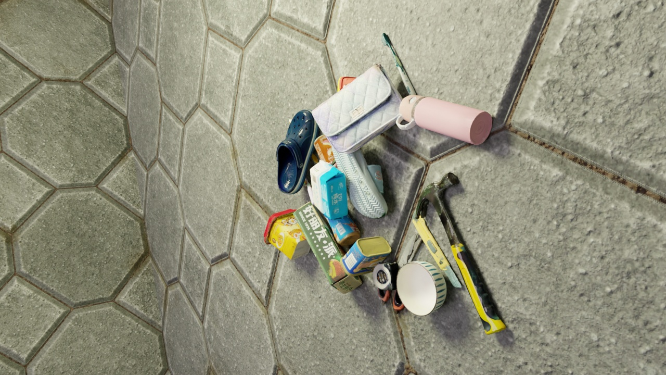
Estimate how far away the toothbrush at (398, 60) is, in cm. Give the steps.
Opposite edges: (383, 33), (413, 94)
Physical size parallel to the image plane ≈ 15.7 cm
Size in the image = sqrt((413 - 383)^2 + (94 - 33)^2) = 68 px
Focal length ≈ 480 px
Distance = focal length * physical size / size in the image = 480 * 15.7 / 68 = 110.8 cm
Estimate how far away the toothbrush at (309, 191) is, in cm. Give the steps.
Opposite edges: (306, 180), (313, 204)
Physical size parallel to the image plane ≈ 7.0 cm
Size in the image = sqrt((313 - 306)^2 + (204 - 180)^2) = 25 px
Distance = focal length * physical size / size in the image = 480 * 7.0 / 25 = 134.4 cm
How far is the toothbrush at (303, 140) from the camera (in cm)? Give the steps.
Opposite edges: (312, 115), (295, 165)
Physical size parallel to the image plane ≈ 15.7 cm
Size in the image = sqrt((312 - 295)^2 + (165 - 115)^2) = 53 px
Distance = focal length * physical size / size in the image = 480 * 15.7 / 53 = 142.2 cm
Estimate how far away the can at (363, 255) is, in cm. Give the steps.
Opposite edges: (383, 237), (347, 273)
Physical size parallel to the image plane ≈ 12.5 cm
Size in the image = sqrt((383 - 347)^2 + (273 - 237)^2) = 51 px
Distance = focal length * physical size / size in the image = 480 * 12.5 / 51 = 117.6 cm
